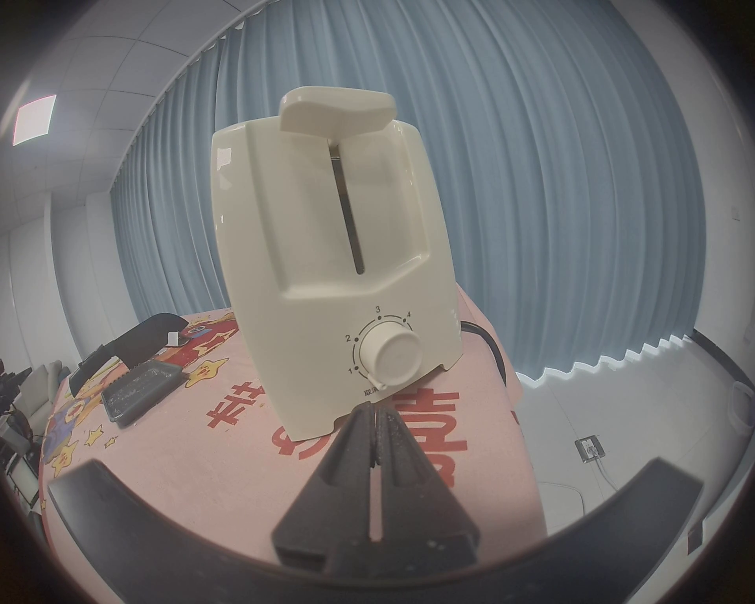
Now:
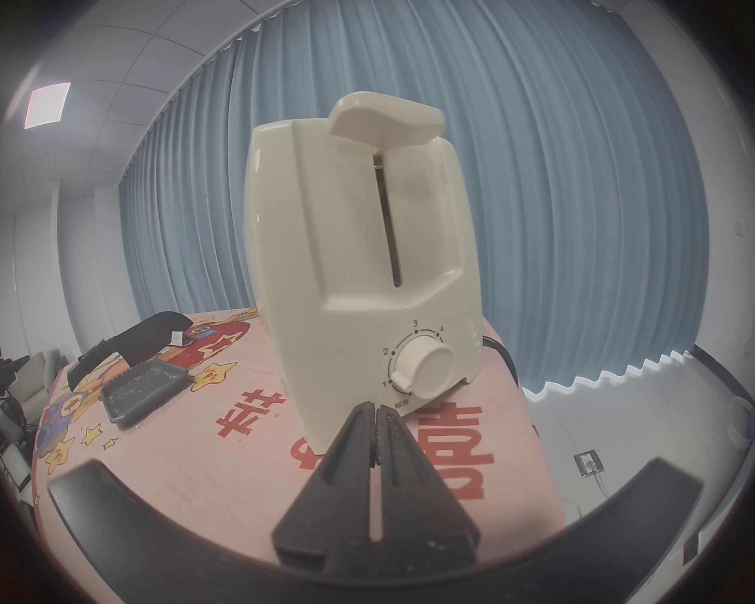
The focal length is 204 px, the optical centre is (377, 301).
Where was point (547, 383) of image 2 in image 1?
[546, 369]
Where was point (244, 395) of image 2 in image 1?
[234, 388]
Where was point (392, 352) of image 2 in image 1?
[355, 338]
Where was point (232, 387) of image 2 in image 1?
[223, 381]
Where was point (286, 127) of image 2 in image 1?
[242, 129]
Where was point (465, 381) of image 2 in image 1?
[442, 367]
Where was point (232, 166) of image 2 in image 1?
hidden
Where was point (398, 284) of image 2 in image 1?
[361, 272]
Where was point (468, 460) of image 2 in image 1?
[441, 447]
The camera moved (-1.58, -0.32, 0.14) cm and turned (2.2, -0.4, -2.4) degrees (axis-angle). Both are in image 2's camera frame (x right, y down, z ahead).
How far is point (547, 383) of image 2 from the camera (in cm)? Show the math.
Match in image 1: (546, 369)
Lens distortion: too large to triangulate
Depth ~ 89.2 cm
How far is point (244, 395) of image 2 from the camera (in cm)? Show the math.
Match in image 1: (234, 388)
Lens distortion: too large to triangulate
Depth ~ 14.8 cm
